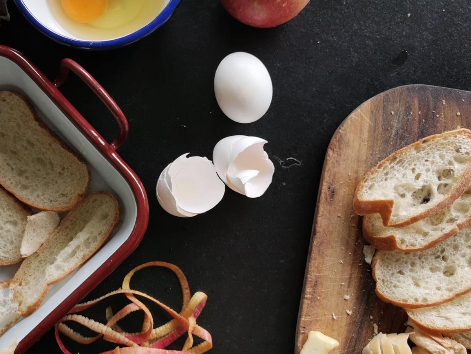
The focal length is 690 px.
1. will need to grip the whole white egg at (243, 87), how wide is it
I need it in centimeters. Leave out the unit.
4.5
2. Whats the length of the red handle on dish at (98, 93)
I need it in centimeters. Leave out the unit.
7.2
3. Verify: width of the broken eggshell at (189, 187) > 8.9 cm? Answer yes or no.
no
